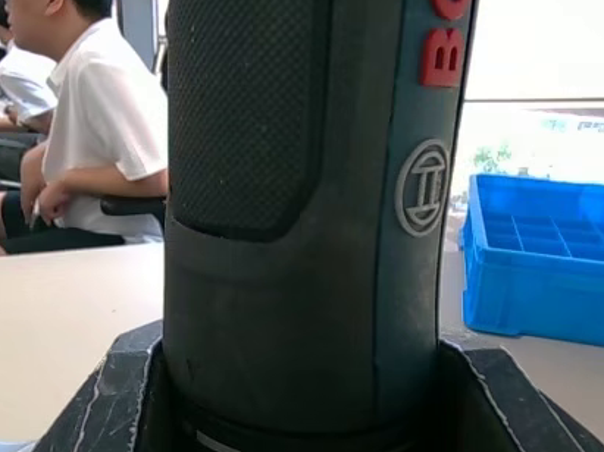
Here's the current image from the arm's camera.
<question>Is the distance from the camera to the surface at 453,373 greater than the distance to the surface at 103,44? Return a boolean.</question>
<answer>False</answer>
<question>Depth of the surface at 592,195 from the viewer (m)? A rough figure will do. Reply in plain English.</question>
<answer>0.72 metres from the camera.</answer>
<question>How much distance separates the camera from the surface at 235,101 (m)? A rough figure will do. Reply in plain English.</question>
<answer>0.06 metres or so.</answer>
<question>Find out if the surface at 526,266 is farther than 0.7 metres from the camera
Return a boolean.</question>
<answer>False</answer>
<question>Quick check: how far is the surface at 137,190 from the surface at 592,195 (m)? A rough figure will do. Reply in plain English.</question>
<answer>~0.81 metres</answer>
